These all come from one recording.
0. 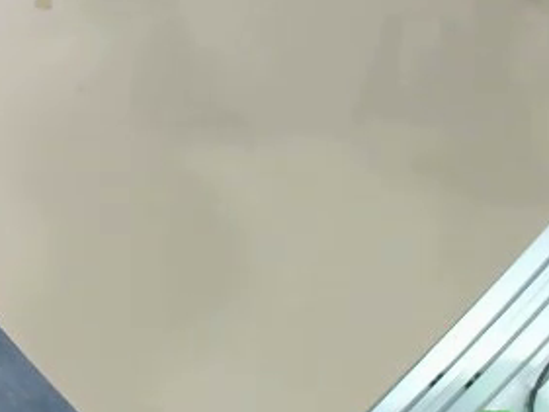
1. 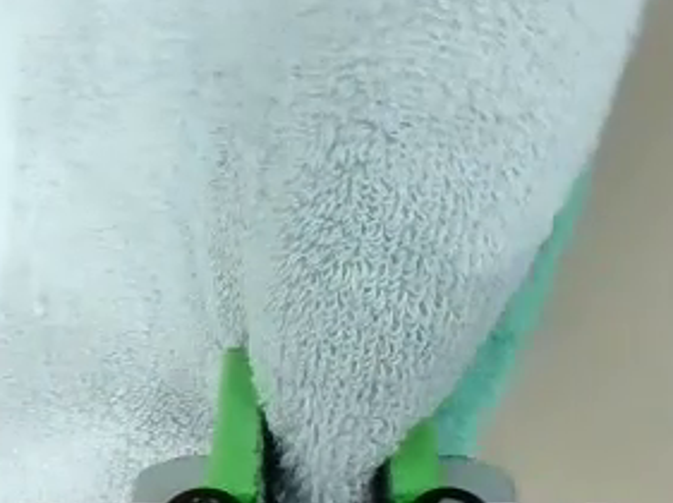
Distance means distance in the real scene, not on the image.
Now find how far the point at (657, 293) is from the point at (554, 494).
About 0.079 m apart.
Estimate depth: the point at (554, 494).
Close to 0.282 m.
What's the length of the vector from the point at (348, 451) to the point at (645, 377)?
It comes to 0.166 m.
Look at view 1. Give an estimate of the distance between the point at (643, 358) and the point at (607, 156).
Approximately 0.068 m.
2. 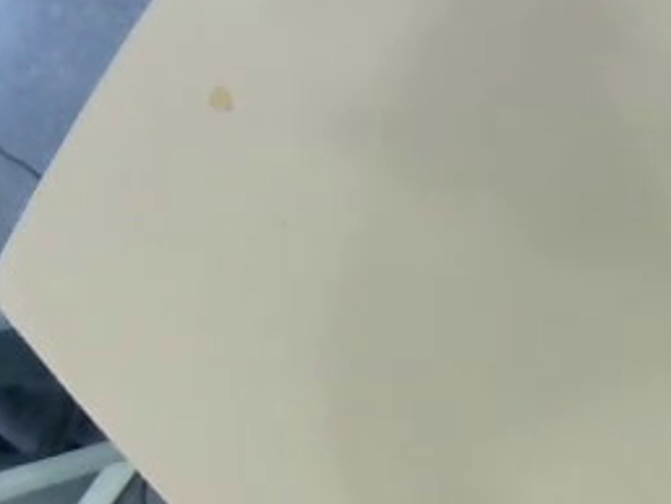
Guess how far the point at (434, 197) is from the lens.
Roughly 0.598 m from the viewpoint.
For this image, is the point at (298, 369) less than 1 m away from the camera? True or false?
True.
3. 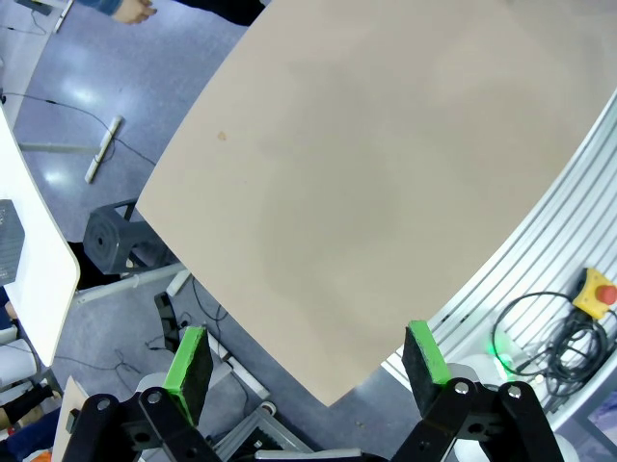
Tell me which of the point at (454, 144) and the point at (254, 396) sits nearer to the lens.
The point at (454, 144) is the nearer one.
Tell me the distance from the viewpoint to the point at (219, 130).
The camera is 0.635 m from the point at (219, 130).
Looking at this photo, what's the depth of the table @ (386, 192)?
Its depth is about 0.548 m.
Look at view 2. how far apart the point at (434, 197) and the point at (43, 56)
I'd say 1.547 m.
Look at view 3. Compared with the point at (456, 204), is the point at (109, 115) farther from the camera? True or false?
True.
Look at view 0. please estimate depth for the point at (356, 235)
Roughly 0.623 m.
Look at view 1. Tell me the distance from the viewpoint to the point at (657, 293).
Looks like 0.253 m.
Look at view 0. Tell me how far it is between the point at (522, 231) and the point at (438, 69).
Estimated: 0.164 m.
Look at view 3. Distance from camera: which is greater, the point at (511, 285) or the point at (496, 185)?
The point at (511, 285).
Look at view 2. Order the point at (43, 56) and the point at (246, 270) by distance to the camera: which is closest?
That's the point at (246, 270).
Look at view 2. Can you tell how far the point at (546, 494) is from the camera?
Its depth is about 0.563 m.
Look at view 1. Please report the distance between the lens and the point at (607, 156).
Maybe 0.237 m.
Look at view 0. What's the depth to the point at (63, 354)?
0.648 m, roughly.
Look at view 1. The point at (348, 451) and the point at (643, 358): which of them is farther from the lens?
I'd go with the point at (643, 358).
